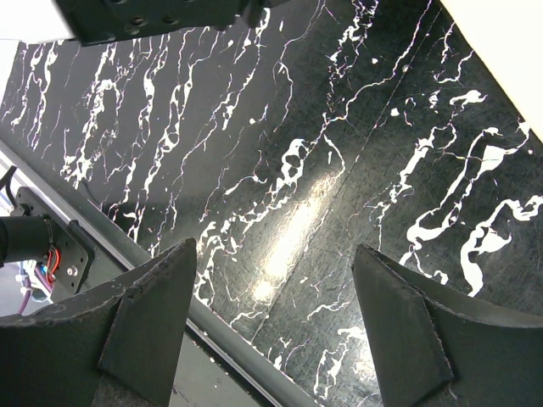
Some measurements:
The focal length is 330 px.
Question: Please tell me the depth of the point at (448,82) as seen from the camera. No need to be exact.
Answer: It's roughly 26cm from the lens.

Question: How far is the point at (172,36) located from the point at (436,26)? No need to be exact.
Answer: It comes to 28cm.

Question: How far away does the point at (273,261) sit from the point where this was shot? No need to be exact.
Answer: Around 32cm.

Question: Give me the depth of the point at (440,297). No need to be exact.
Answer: The camera is 8cm from the point at (440,297).

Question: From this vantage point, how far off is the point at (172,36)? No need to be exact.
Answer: Somewhere near 39cm.

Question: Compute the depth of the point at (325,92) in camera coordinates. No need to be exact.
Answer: 30cm from the camera.

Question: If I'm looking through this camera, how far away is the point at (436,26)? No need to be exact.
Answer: Somewhere near 26cm.

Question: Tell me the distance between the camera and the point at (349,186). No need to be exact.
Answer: Looks like 29cm.

